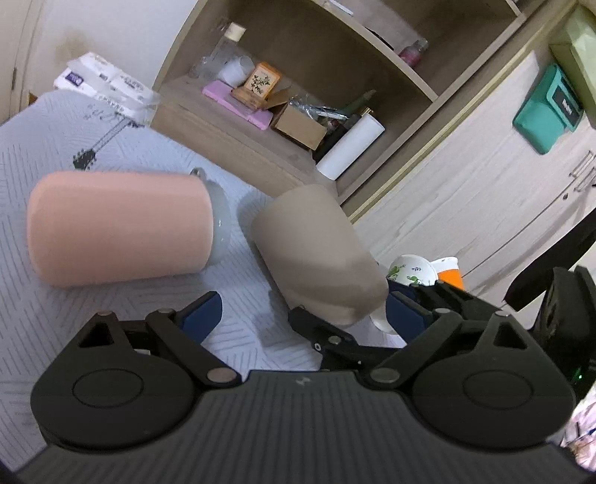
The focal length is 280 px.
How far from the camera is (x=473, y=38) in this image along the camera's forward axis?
416mm

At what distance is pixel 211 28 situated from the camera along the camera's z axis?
46.5 cm

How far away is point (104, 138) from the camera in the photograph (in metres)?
0.19

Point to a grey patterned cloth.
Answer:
[56, 317]

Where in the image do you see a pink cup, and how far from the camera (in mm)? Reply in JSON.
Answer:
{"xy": [119, 227], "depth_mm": 113}

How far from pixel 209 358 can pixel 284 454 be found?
38mm

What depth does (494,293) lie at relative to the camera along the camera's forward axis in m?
0.75

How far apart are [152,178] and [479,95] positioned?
536 mm

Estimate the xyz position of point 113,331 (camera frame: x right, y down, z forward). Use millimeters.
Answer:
(-62, 33, 71)

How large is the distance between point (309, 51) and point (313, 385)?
784 mm

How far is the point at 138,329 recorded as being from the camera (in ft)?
0.27

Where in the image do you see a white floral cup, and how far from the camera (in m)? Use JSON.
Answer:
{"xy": [411, 269], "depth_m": 0.291}

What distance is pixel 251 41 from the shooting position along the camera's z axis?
0.62 meters

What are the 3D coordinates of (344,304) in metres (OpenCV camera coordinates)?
(0.029, 0.050, 0.181)

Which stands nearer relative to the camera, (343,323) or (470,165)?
(343,323)

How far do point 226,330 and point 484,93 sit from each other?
1.801 feet

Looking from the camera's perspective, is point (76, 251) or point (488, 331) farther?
point (76, 251)

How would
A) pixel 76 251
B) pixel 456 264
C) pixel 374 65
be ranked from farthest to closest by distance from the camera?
pixel 374 65 → pixel 456 264 → pixel 76 251

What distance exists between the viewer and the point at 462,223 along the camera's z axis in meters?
0.57

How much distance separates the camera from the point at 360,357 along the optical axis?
0.433 feet
